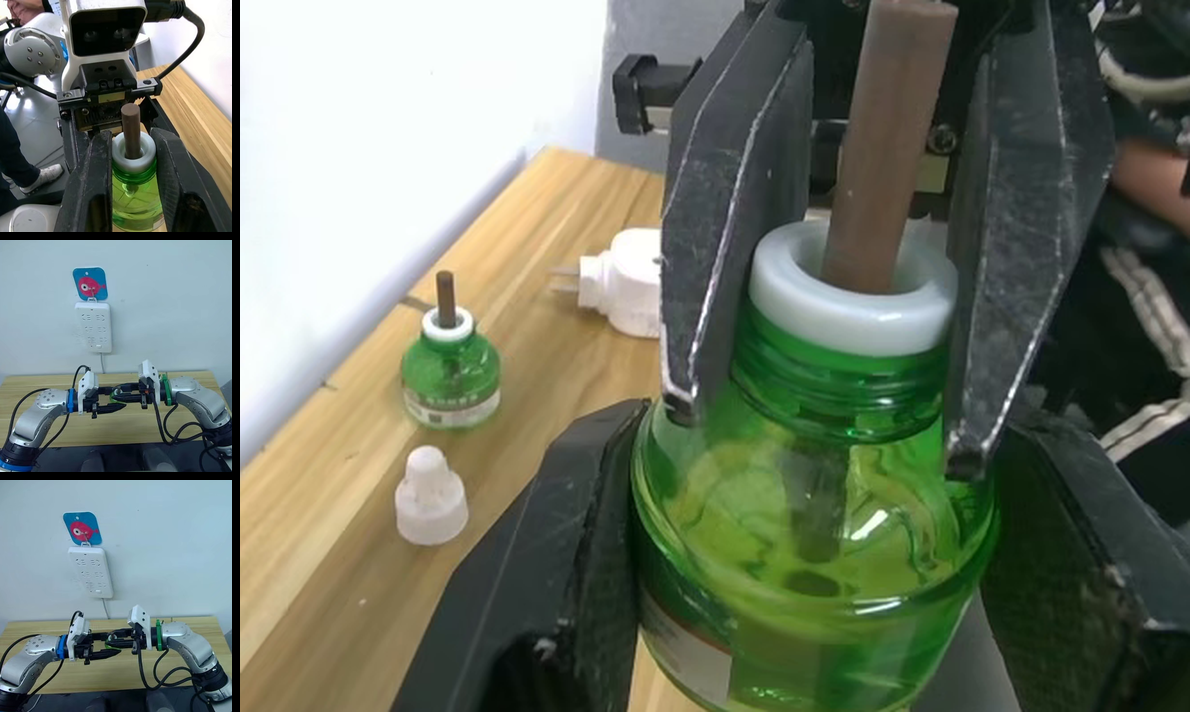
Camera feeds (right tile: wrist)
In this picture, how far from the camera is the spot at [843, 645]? 0.07 m
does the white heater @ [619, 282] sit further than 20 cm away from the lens Yes
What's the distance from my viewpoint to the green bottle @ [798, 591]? 0.07 m
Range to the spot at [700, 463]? 0.07 m
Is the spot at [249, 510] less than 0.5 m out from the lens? Yes
